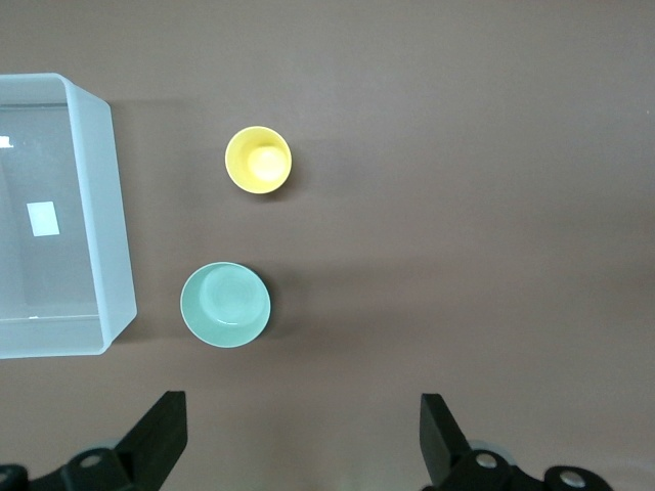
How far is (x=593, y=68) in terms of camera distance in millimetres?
526

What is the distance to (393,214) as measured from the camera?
0.563m

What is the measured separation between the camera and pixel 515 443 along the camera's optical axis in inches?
25.60

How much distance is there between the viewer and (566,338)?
2.004 ft

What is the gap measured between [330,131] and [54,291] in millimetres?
457

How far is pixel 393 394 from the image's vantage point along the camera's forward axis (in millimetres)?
624

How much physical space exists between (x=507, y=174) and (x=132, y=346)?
0.602m

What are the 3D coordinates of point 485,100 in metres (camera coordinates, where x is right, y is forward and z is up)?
(0.209, 0.532, 0.201)

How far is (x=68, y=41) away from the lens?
50.2cm

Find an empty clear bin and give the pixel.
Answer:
(114, 205)

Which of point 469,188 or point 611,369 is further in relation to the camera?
point 611,369

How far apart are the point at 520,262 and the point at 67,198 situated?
2.139 feet

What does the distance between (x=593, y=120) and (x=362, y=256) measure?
0.368 metres

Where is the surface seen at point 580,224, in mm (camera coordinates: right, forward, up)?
(364, 572, 37)

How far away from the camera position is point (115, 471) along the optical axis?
0.099 m

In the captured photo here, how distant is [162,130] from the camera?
52.9 cm

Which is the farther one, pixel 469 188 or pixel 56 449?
pixel 56 449

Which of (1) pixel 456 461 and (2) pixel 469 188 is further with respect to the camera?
(2) pixel 469 188
